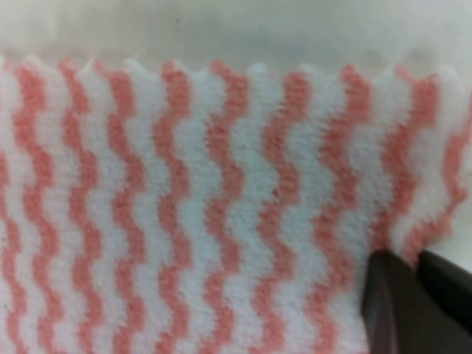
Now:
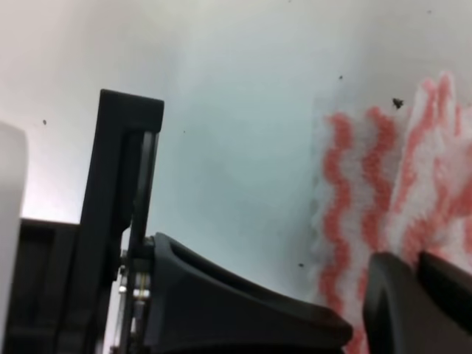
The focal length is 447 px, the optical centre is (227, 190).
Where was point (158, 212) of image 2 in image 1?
out of view
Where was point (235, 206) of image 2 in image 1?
out of view
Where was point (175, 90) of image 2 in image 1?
out of view
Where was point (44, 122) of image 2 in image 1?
out of view
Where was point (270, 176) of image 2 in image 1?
out of view
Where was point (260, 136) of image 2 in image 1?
out of view
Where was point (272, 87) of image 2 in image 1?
out of view
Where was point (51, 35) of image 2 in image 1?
out of view
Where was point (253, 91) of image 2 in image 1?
out of view
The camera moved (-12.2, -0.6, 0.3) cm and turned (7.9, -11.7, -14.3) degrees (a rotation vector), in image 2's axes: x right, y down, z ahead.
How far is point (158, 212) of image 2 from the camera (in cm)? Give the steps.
Same point in image 1: out of view, so can't triangulate
Depth ≈ 21.2 cm
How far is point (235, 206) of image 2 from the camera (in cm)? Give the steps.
Same point in image 1: out of view, so can't triangulate
Depth ≈ 19.3 cm
